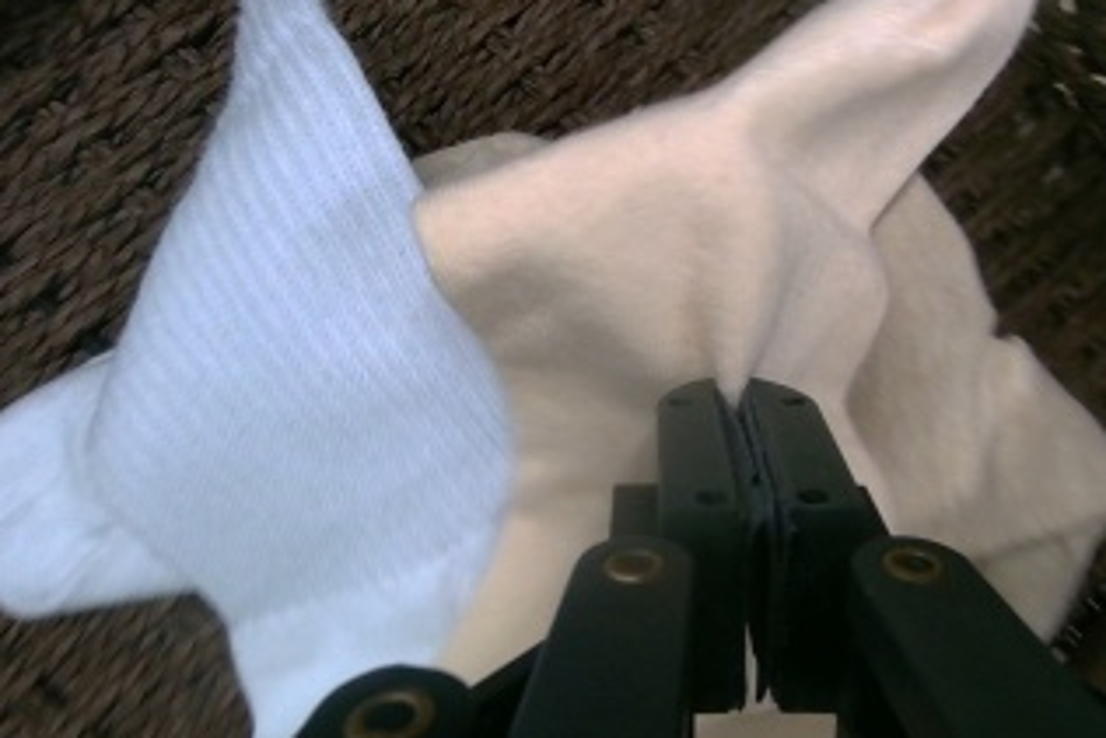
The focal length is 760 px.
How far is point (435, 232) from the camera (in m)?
0.093
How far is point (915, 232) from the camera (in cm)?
14.4
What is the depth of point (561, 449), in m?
0.116
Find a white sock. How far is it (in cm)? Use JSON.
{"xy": [267, 456], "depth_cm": 12.2}
